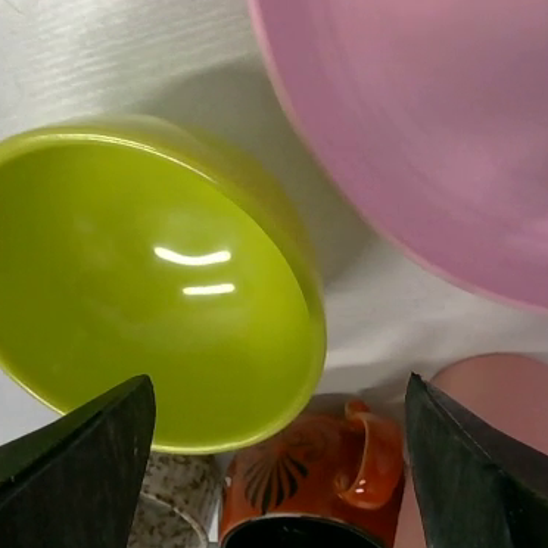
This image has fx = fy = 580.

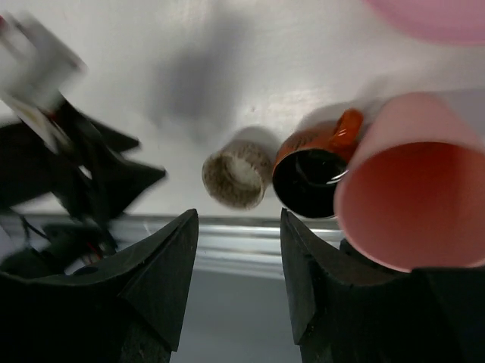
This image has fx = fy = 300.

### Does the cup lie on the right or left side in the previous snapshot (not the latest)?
left

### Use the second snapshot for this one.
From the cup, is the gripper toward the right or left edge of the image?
left

